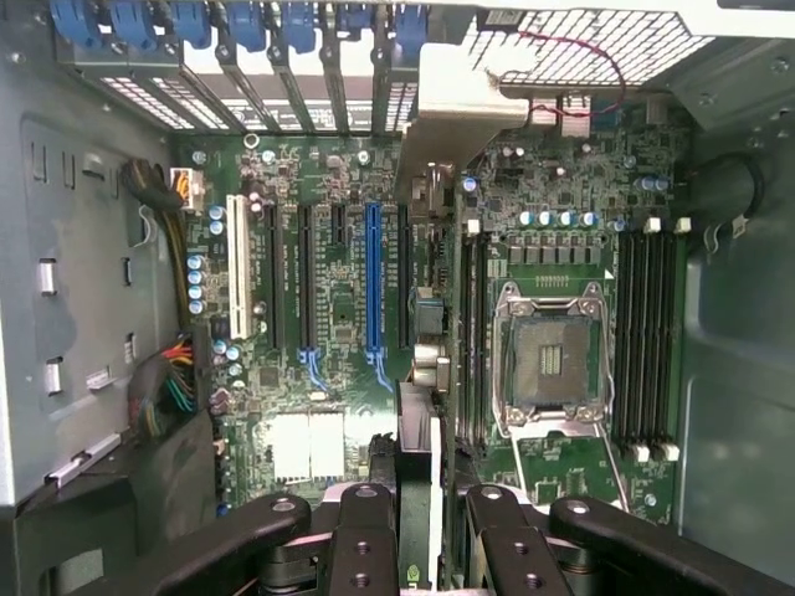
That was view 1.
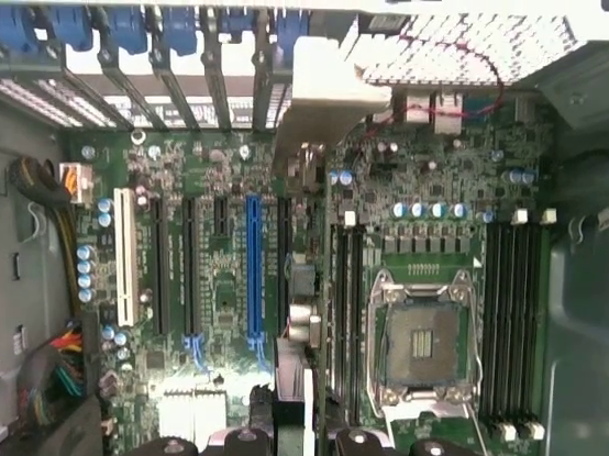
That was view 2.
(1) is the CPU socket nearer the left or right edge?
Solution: right
